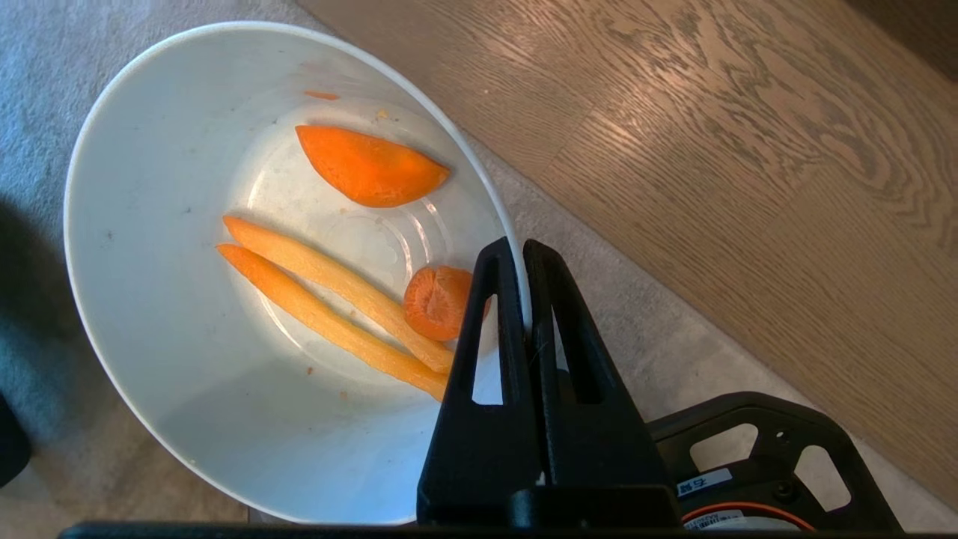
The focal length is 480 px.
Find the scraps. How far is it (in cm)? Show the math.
Pixel: (370, 168)
Edge pixels: (302, 147), (431, 192)
Size in pixels = √((431 − 302)² + (192 − 147)²) = 137 px
Physical size ≈ 4.0 cm
Depth = focal length × physical size ÷ size in pixels = 480 × 4.0 ÷ 137 = 14.0 cm
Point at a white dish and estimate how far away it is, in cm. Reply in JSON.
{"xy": [165, 248], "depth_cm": 14.3}
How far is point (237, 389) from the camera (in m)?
0.15
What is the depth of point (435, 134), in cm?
13.9
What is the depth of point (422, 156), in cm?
14.0
